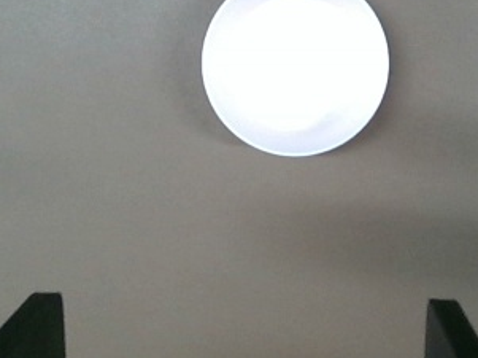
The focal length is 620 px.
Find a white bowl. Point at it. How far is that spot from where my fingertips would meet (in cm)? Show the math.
Where the fingertips would meet: at (245, 333), depth ≈ 16.4 cm
White bowl: at (296, 53), depth ≈ 43.3 cm
Forward = object depth - fingertip depth = 43.3 - 16.4 = 26.9 cm
Right of the fingertips ≈ 1.8 cm
Down from the fingertips ≈ -9.5 cm
Total distance = √(forward² + right² + down²) = √(26.9² + 1.8² + (-9.5)²) = 28.6 cm
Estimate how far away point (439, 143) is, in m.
0.439
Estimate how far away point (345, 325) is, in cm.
44.9
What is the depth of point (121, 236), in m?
0.447
